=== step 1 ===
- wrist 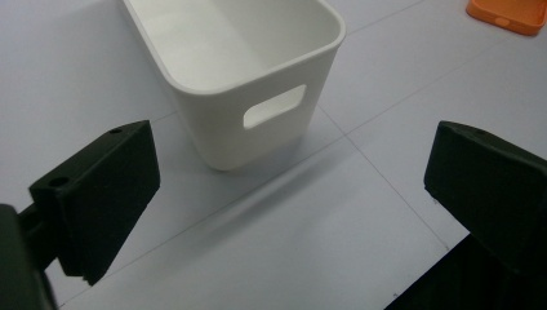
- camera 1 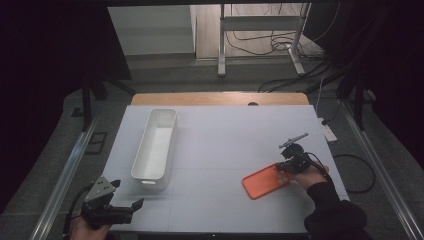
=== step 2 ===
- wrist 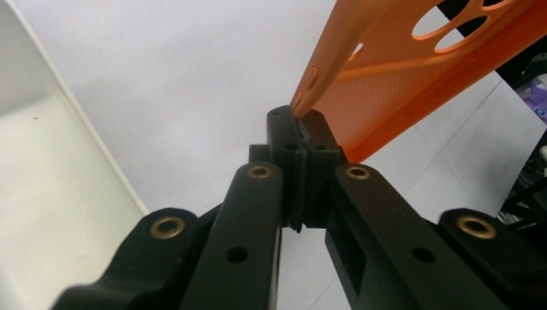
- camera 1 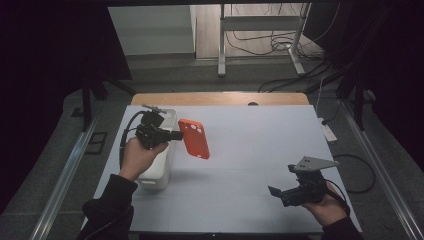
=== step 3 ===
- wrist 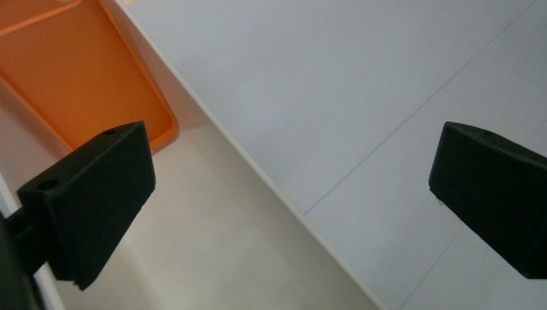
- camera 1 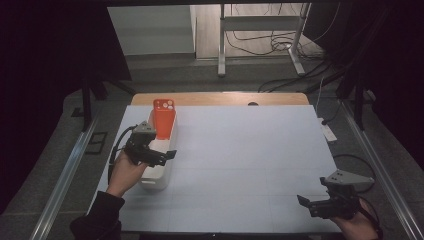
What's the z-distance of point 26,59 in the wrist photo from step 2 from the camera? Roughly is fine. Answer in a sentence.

From the look of it, point 26,59 in the wrist photo from step 2 is 21 cm from the camera.

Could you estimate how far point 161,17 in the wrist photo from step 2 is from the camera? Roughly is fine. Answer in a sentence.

Point 161,17 in the wrist photo from step 2 has a depth from the camera of 29 cm.

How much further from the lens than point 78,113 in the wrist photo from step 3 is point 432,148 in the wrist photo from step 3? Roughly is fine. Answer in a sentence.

Point 432,148 in the wrist photo from step 3 is more remote from the camera than point 78,113 in the wrist photo from step 3 by 6 cm.

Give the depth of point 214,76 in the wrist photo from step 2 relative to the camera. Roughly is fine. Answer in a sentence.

The range from the camera to point 214,76 in the wrist photo from step 2 is 28 cm.

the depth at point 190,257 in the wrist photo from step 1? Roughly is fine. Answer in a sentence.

Point 190,257 in the wrist photo from step 1 has a depth from the camera of 18 cm.

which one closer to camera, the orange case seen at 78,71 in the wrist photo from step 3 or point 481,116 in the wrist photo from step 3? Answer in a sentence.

From the camera's viewpoint, the closer of the orange case seen at 78,71 in the wrist photo from step 3 and point 481,116 in the wrist photo from step 3 is the orange case seen at 78,71 in the wrist photo from step 3.

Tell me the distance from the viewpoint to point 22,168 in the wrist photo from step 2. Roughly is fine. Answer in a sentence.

Looking through the camera, point 22,168 in the wrist photo from step 2 is about 20 cm away.

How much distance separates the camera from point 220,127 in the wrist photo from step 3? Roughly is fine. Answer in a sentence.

Seen from the camera, point 220,127 in the wrist photo from step 3 lies at a depth of 14 cm.

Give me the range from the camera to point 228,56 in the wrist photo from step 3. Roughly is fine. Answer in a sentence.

The distance between the lens and point 228,56 in the wrist photo from step 3 is 28 cm.

